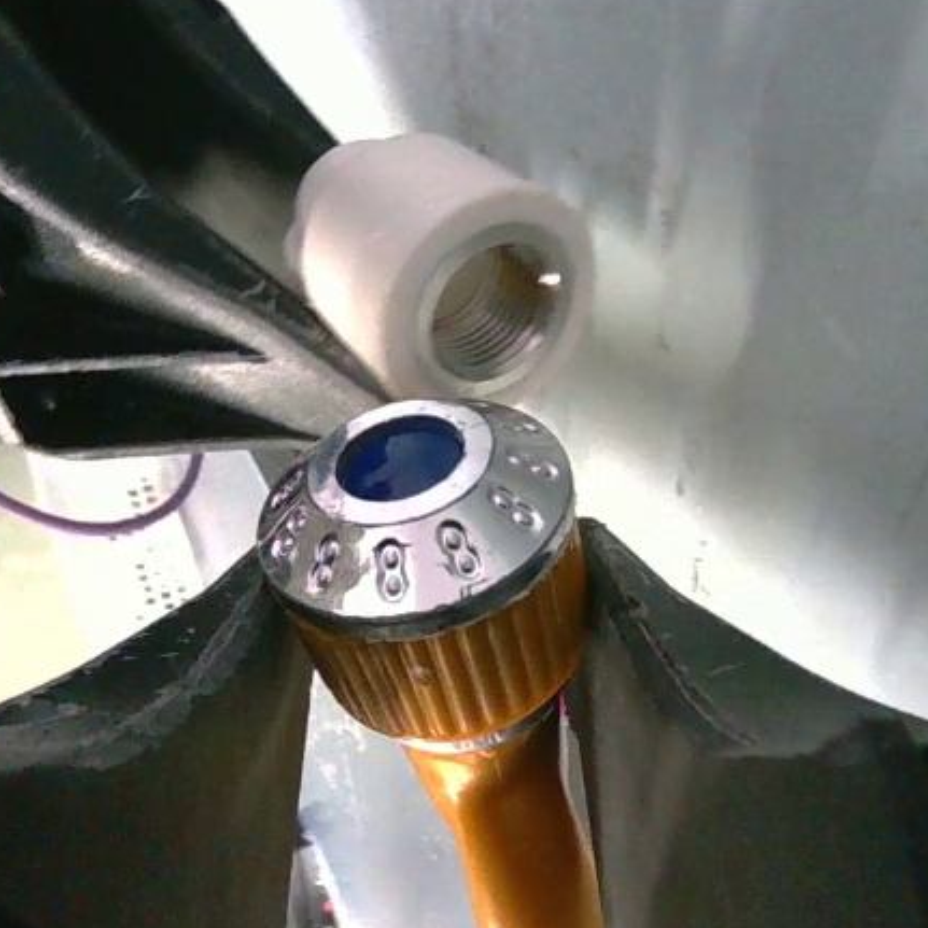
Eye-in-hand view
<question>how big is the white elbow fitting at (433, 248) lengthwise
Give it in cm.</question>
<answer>5 centimeters</answer>
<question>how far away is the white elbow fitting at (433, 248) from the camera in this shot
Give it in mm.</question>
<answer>125 millimeters</answer>
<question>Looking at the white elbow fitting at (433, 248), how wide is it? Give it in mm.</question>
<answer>34 millimeters</answer>
